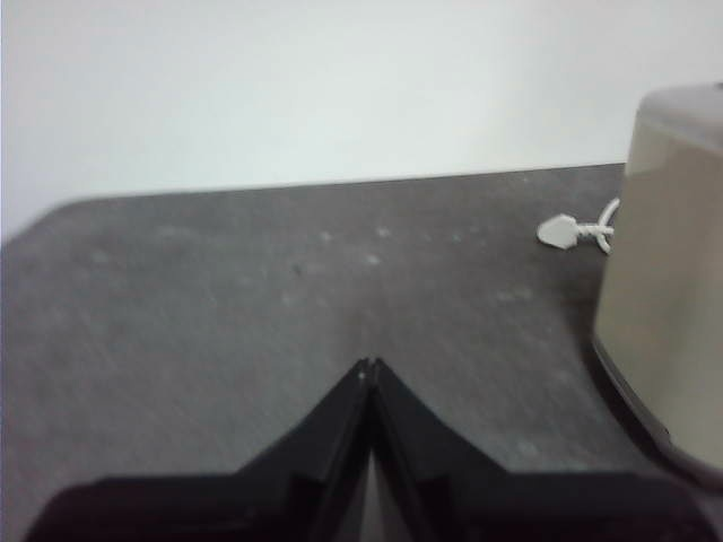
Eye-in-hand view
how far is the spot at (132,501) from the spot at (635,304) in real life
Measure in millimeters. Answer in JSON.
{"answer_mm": 287}
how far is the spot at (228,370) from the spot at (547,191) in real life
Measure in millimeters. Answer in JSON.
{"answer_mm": 482}
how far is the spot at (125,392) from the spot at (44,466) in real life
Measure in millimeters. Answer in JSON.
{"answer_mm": 66}
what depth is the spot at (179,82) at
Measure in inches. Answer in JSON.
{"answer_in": 26.1}
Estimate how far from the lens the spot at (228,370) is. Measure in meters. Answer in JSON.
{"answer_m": 0.364}
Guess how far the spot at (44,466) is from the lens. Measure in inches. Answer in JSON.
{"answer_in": 11.5}
